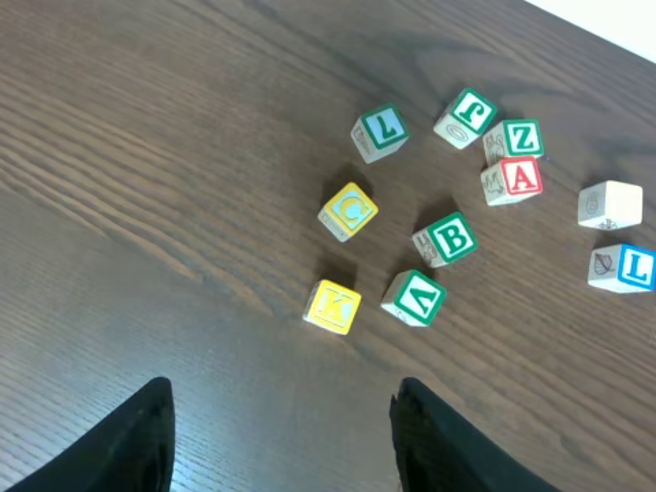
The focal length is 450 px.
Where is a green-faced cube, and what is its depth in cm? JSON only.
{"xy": [461, 125], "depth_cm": 34.2}
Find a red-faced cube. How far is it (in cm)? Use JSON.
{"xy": [513, 183], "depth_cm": 33.4}
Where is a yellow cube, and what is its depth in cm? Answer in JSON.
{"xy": [334, 302], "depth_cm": 30.8}
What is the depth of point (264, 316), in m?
0.332
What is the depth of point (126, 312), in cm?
32.3
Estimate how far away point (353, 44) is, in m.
0.375
